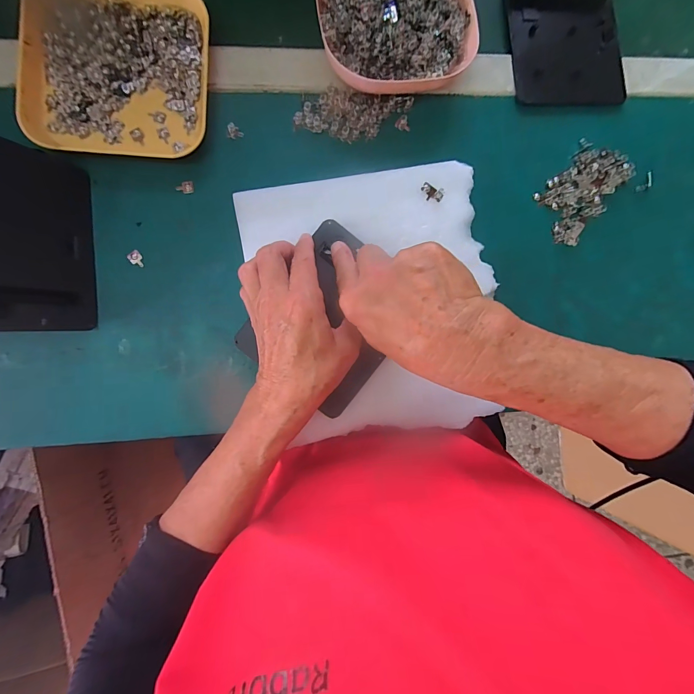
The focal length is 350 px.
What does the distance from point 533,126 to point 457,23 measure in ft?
0.377

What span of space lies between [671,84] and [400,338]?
40.3cm

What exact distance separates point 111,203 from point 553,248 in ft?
1.326

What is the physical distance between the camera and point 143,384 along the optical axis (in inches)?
11.78

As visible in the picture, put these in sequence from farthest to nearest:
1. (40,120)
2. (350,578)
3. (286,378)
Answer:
(40,120), (286,378), (350,578)

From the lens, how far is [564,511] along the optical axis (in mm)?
231

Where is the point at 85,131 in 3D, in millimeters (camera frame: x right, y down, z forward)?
(-220, -181, 279)

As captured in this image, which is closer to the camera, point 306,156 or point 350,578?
point 350,578

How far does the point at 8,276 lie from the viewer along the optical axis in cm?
23.4

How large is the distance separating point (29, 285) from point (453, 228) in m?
0.343

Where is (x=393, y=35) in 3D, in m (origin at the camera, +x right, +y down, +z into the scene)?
(0.038, -0.263, 0.291)

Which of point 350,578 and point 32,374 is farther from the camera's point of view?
point 32,374

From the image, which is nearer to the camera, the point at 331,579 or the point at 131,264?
the point at 331,579

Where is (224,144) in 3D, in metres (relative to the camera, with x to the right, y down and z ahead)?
(-0.108, -0.178, 0.299)

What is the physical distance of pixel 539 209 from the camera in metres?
0.346

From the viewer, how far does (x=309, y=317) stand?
237mm

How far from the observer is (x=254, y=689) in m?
0.172

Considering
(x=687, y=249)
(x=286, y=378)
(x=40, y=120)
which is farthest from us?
(x=687, y=249)

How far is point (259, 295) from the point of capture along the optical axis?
0.257 m

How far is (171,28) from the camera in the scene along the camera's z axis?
283mm

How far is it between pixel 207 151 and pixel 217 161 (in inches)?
0.46

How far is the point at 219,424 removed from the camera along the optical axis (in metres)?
0.304

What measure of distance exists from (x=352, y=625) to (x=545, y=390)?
16.4 centimetres
